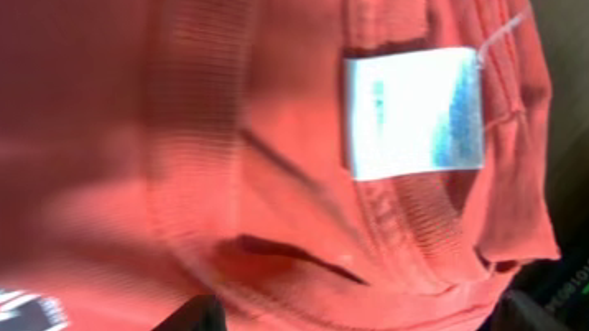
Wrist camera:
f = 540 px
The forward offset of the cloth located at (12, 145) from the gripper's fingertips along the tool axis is 1.3 in.
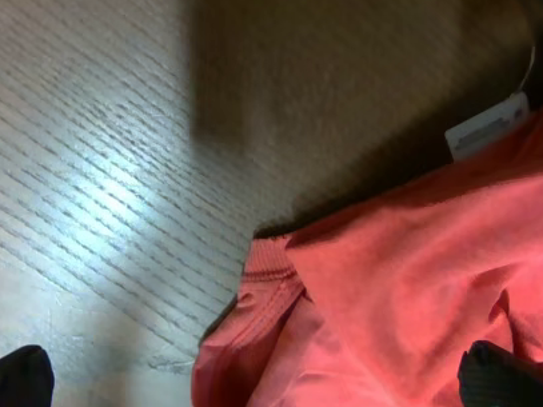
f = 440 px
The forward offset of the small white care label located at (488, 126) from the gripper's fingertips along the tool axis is 3.6 in.
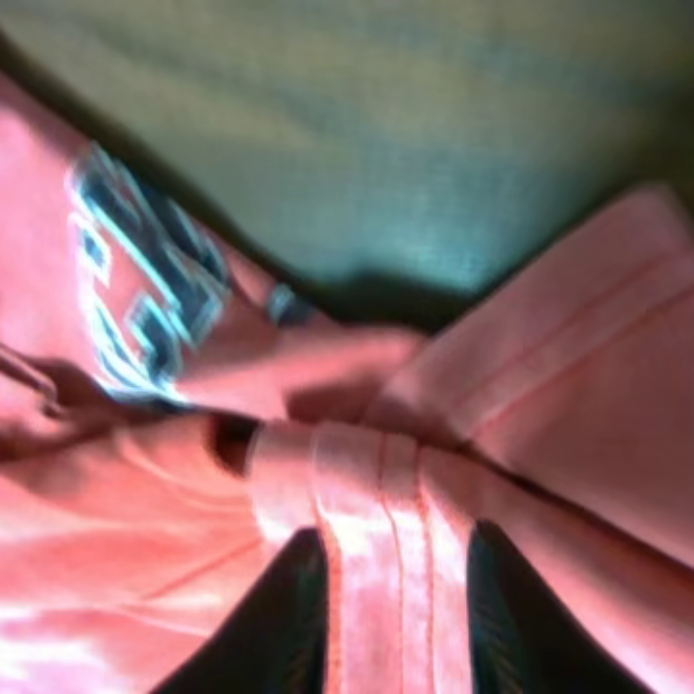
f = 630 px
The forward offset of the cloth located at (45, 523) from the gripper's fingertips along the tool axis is 2.4 in.
